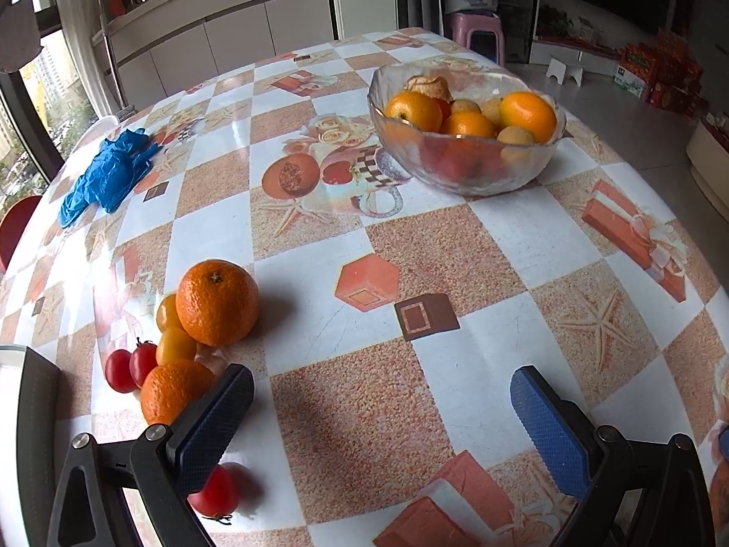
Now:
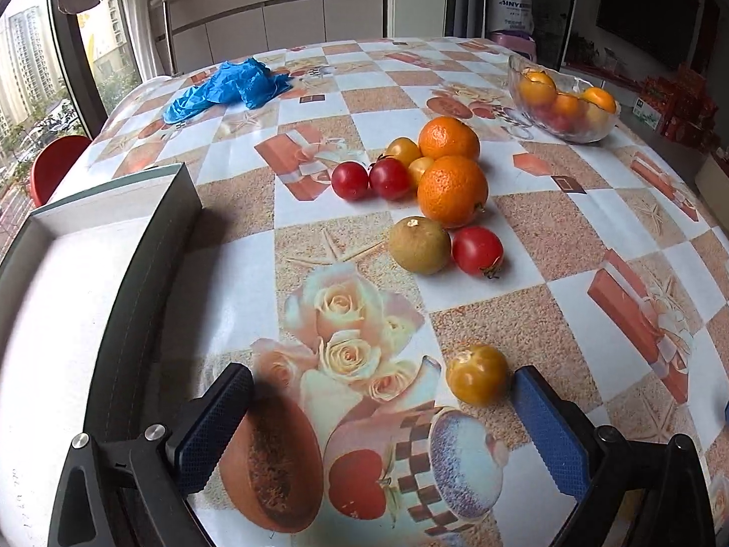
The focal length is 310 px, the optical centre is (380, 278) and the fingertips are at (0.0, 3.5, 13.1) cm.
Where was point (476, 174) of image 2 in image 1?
[185, 390]
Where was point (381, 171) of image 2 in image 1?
[136, 365]
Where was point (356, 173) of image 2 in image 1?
[118, 368]
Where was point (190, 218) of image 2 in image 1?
[51, 384]
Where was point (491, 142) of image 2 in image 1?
[319, 242]
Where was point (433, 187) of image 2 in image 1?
[147, 409]
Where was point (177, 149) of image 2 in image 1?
[57, 274]
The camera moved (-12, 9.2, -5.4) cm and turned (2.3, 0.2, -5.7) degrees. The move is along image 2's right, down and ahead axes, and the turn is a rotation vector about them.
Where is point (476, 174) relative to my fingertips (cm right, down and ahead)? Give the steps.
Same point in image 1: (185, 390)
Lens distortion: too large to triangulate
Depth by eye ≈ 13.8 cm
Right of the camera ≈ 4.6 cm
Down from the camera ≈ -5.0 cm
Offset = (right, down, depth) - fingertips = (4.6, -5.0, 13.8) - (0.0, 3.5, 13.1) = (4.6, -8.5, 0.7) cm
If I closed now, would that point be between the fingertips? no
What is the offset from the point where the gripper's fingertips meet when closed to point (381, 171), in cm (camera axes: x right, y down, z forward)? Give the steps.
Same point in image 1: (136, 365)
Lens distortion: too large to triangulate
Depth by eye ≈ 15.9 cm
Right of the camera ≈ 0.0 cm
Down from the camera ≈ -5.7 cm
Offset = (right, down, depth) - fingertips = (0.0, -5.7, 15.9) - (0.0, 3.5, 13.1) = (0.0, -9.2, 2.8) cm
If I closed now, would that point be between the fingertips? no
